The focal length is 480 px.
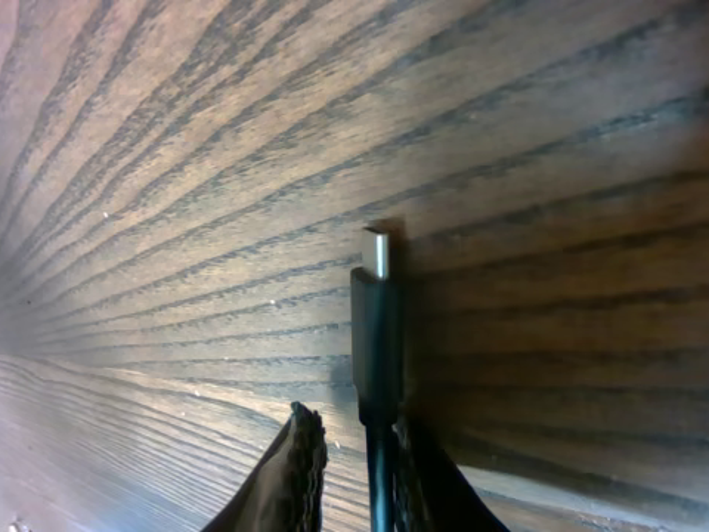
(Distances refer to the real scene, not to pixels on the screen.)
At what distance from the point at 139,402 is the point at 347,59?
0.531 ft

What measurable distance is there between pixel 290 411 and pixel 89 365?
4.73 inches

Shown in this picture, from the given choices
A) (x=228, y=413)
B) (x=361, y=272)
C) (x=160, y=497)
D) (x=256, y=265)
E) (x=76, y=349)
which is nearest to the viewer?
(x=361, y=272)

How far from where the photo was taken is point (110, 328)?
0.167 m

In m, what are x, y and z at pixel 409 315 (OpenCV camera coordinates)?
(0.010, 0.009, 0.083)

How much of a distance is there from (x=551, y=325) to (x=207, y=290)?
8.2cm

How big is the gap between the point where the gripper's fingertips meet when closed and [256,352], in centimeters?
3.8

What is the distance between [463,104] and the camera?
0.203ft

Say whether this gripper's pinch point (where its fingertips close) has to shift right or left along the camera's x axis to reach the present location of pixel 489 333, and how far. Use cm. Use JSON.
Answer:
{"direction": "right", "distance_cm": 1.9}

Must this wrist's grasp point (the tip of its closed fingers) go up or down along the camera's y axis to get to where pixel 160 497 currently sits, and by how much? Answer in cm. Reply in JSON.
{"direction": "down", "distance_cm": 7.3}

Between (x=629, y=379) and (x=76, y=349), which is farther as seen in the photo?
(x=76, y=349)

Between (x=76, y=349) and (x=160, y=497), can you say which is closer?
(x=76, y=349)

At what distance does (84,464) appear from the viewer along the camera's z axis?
0.288 metres

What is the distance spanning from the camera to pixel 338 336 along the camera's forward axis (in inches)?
3.82

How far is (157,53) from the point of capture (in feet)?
0.300

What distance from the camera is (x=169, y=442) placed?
7.25 inches

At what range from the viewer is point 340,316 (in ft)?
0.309

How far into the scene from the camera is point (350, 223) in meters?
0.082

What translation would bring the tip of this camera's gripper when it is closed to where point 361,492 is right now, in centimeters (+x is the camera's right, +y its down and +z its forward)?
(-0.1, 2.2, 2.5)

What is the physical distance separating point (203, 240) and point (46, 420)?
0.260 metres

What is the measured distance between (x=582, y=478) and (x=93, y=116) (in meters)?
0.127

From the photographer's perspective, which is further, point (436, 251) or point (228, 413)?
point (228, 413)

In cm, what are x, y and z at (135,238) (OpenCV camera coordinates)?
(-5.8, -0.7, 12.9)

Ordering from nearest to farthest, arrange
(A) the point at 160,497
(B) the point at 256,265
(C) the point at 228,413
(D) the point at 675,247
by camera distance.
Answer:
1. (D) the point at 675,247
2. (B) the point at 256,265
3. (C) the point at 228,413
4. (A) the point at 160,497

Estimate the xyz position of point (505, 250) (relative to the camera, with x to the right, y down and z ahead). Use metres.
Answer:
(0.022, -0.002, 0.067)

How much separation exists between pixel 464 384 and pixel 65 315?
16.8cm

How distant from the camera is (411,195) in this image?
7.3 cm
